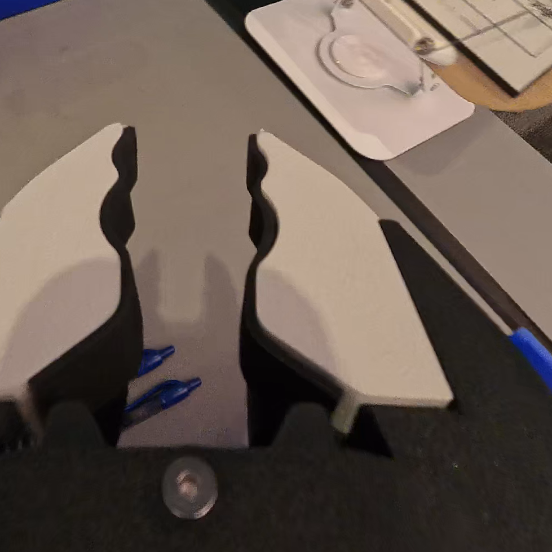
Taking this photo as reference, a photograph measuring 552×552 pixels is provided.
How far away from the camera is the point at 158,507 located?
53 mm

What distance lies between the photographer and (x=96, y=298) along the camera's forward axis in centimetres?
7.3

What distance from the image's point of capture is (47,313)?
0.069 metres

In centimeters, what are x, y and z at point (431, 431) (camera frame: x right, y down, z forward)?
(1.8, 1.8, 6.9)

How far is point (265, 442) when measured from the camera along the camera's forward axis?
329 mm

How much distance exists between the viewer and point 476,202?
45.1cm

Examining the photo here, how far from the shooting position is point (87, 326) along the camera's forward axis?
0.226 feet

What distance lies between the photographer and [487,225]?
44.4cm

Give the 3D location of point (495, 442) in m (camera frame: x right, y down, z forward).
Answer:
(0.026, 0.019, 0.069)

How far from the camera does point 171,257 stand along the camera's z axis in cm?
34.9

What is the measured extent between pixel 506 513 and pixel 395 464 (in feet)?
0.042

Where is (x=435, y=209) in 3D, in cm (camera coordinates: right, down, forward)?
(13.5, -6.6, 43.6)

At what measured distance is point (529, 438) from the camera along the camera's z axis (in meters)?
0.071
